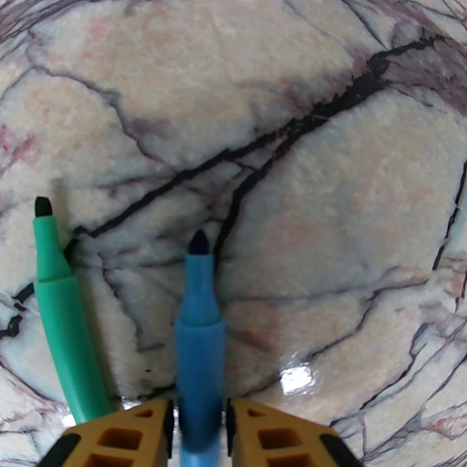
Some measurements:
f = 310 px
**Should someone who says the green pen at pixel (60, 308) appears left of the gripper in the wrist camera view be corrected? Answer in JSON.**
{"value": "no"}

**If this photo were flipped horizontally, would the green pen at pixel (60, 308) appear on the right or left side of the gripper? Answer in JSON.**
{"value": "right"}

